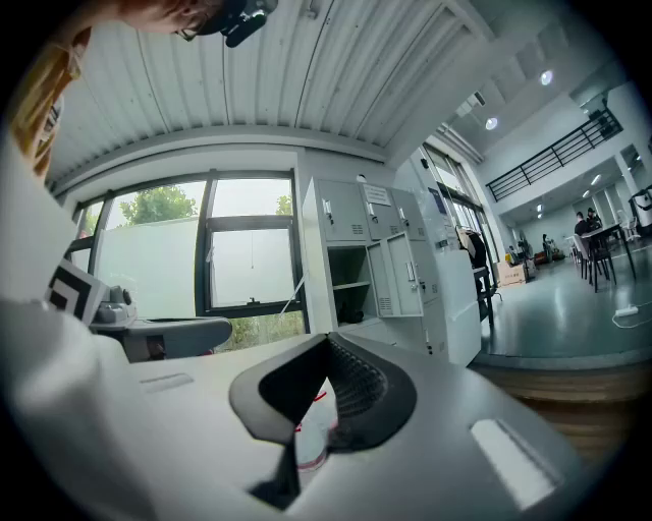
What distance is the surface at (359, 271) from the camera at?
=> approx. 3.3 ft
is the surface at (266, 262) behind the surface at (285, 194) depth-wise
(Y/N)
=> N
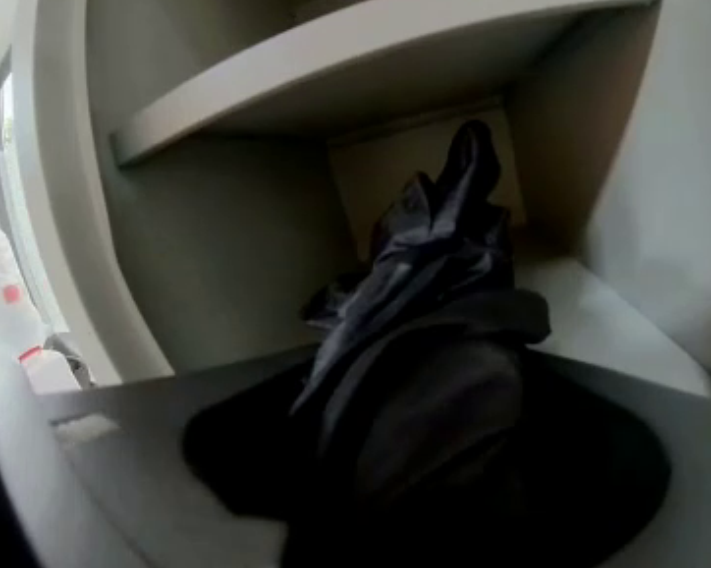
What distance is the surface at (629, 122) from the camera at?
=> approx. 0.3 ft
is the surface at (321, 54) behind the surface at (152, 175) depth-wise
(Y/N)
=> N
